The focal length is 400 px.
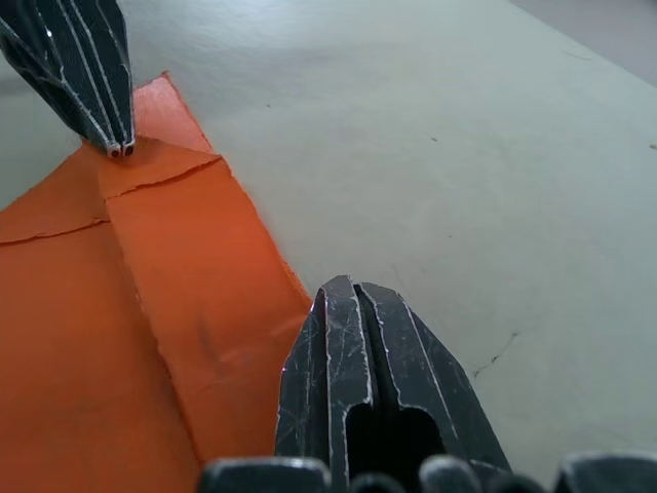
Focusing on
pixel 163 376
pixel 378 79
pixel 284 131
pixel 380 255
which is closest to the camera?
pixel 163 376

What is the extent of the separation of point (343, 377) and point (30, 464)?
0.067 metres

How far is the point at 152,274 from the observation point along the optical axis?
0.337 ft

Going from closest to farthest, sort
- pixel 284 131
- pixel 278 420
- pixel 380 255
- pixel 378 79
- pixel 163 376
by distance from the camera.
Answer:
pixel 278 420
pixel 163 376
pixel 380 255
pixel 284 131
pixel 378 79

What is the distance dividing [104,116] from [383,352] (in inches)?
3.91

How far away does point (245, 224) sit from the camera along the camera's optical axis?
0.382ft

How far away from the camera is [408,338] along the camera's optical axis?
0.068m

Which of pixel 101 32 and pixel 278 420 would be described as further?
pixel 101 32

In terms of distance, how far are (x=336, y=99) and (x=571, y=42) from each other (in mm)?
194

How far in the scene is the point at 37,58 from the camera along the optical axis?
0.102 m

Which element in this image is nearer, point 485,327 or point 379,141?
point 485,327

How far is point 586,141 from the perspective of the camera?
7.10 inches

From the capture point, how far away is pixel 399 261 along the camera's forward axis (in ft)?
0.382

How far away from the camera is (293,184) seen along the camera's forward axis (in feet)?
0.431

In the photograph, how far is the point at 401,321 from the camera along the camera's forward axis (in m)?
0.072

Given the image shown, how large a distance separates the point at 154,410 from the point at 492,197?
121 millimetres

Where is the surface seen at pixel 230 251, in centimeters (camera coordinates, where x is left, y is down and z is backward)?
(2.7, 0.2, -11.1)

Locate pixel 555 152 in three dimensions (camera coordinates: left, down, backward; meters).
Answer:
(-0.096, -0.039, -0.169)

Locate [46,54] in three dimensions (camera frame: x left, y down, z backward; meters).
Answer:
(0.073, -0.049, -0.103)

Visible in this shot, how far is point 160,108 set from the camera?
0.480 feet

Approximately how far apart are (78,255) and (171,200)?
0.028 m

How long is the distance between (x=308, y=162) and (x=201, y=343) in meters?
0.071

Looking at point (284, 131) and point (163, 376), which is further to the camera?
point (284, 131)
